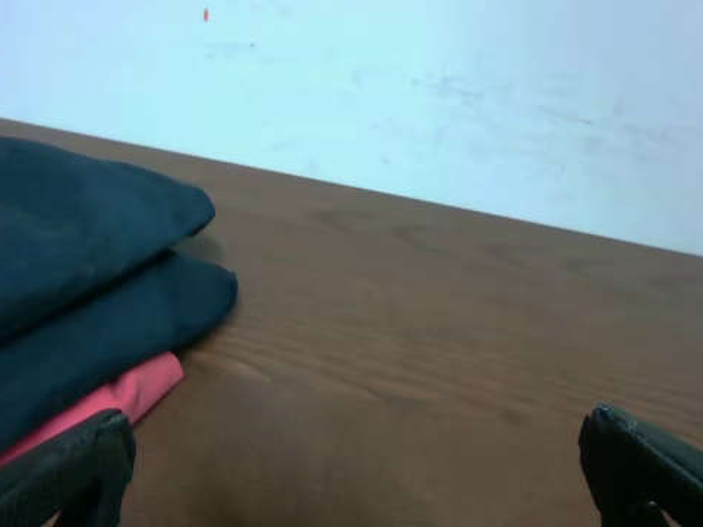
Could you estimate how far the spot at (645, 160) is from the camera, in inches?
Roughly 22.6 inches.
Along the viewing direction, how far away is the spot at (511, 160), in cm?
Roughly 58.7 centimeters.
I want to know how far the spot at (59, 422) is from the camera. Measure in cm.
Roughly 22.8 centimeters.
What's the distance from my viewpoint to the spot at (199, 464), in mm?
Roughly 260 millimeters.
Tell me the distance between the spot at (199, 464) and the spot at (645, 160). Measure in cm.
Roughly 59.4 centimeters.
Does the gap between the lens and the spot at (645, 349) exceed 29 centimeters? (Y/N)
Y.
